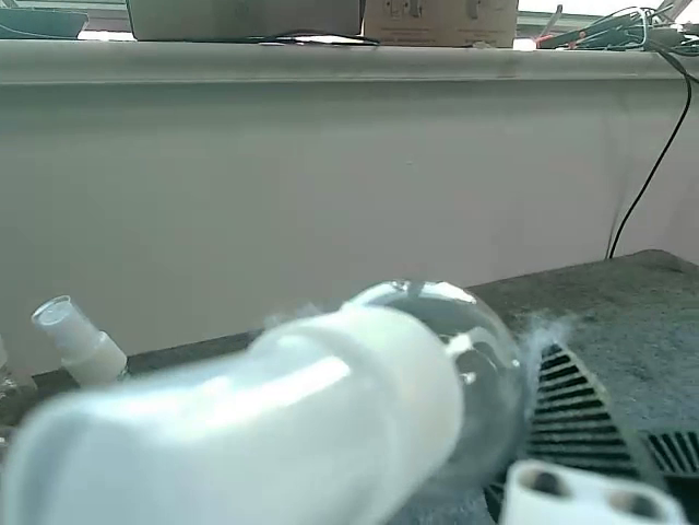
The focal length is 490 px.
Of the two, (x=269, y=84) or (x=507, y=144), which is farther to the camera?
(x=507, y=144)

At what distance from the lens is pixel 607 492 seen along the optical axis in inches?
3.90

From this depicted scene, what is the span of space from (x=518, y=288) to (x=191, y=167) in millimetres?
379

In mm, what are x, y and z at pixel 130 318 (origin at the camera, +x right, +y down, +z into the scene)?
(-199, 52, 451)

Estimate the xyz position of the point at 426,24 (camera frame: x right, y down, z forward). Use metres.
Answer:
(0.076, -0.233, 0.486)

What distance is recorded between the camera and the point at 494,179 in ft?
1.82

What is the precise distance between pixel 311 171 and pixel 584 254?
0.39 metres

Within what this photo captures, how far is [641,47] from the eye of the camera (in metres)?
0.56

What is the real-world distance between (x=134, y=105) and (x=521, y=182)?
1.347 ft

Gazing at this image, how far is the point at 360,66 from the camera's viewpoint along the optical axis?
428mm

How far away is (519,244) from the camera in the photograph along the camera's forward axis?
0.60 meters

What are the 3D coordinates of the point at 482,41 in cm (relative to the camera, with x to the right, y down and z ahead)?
(13.7, -22.7, 51.0)

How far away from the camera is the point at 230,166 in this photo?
0.44 metres

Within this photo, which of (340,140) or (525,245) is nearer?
(340,140)

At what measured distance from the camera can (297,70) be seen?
405 mm

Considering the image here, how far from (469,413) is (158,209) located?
36.1 centimetres

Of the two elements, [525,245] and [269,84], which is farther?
[525,245]

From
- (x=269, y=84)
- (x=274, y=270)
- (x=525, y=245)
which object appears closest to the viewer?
(x=269, y=84)

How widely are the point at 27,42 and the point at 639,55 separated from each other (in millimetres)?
596

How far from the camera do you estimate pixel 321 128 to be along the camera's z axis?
460 millimetres

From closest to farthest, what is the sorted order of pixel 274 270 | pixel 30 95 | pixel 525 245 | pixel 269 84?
1. pixel 30 95
2. pixel 269 84
3. pixel 274 270
4. pixel 525 245

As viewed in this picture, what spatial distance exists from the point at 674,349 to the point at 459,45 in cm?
35.2

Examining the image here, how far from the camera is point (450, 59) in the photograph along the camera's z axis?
0.47 meters
